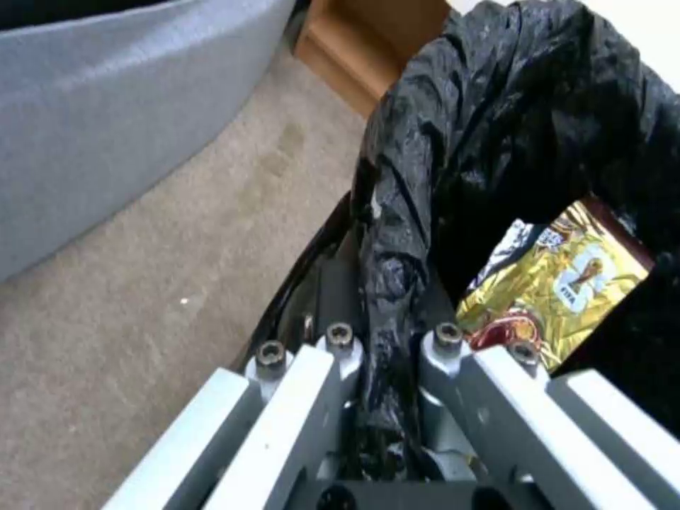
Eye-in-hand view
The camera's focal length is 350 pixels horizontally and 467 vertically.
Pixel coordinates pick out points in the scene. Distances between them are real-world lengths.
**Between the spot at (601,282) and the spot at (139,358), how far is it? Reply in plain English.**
The estimated distance from the spot at (601,282) to the spot at (139,358) is 16.7 inches.

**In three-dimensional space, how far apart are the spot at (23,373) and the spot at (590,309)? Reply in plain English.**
Measured point to point, the spot at (23,373) and the spot at (590,309) are 18.5 inches apart.

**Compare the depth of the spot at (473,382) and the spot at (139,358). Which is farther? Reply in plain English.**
In this photo, of the spot at (473,382) and the spot at (139,358), the more distant one is the spot at (139,358).

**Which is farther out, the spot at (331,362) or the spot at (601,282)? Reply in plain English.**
Of the spot at (331,362) and the spot at (601,282), the one farther from the camera is the spot at (601,282).

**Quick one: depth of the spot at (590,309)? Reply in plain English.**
In camera coordinates, the spot at (590,309) has a depth of 7.8 inches.

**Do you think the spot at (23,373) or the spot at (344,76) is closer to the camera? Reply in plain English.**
In this photo, of the spot at (23,373) and the spot at (344,76), the one closer to the camera is the spot at (23,373).

